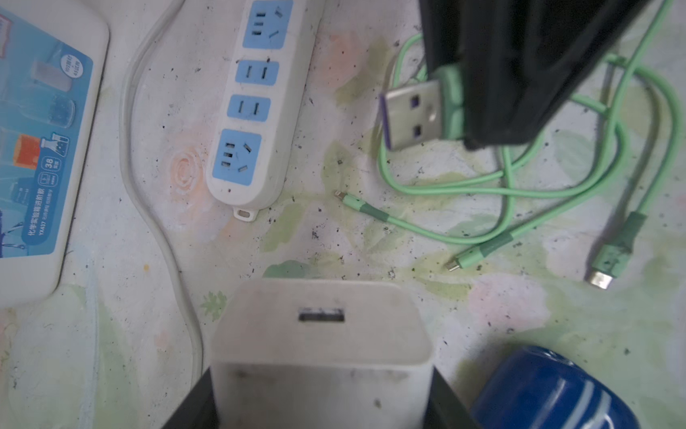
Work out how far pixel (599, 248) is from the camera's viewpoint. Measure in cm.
15.7

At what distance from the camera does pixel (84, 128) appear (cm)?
24.9

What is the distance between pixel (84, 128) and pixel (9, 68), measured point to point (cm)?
6.5

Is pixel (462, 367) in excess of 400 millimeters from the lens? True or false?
False

